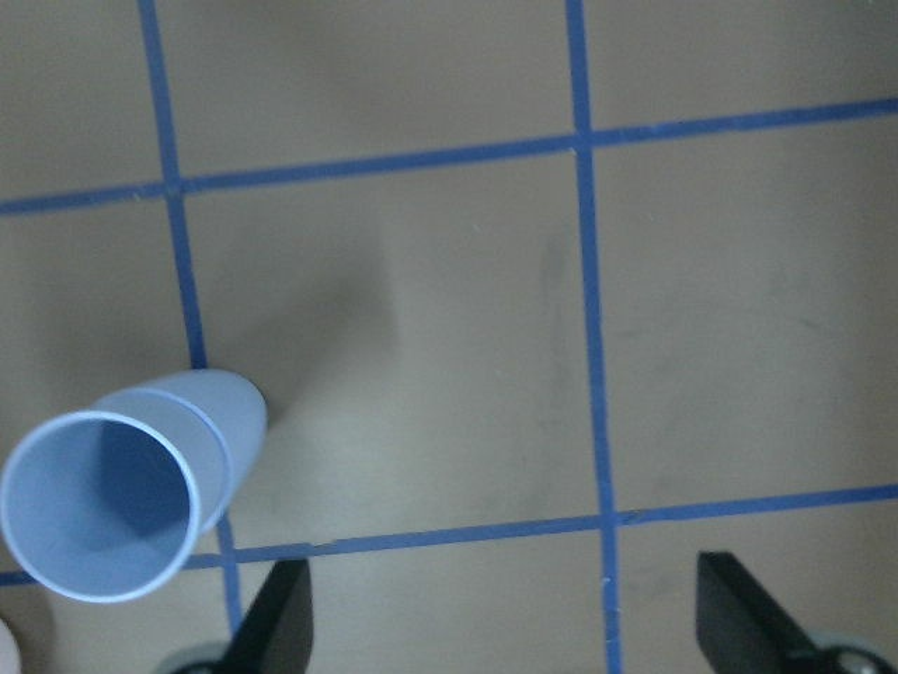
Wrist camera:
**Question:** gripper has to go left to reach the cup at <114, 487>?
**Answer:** yes

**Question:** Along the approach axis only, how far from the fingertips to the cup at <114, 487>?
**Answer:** roughly 6.6 inches

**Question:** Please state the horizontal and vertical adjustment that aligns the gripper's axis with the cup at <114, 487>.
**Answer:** left 7.2 inches / down 1.5 inches

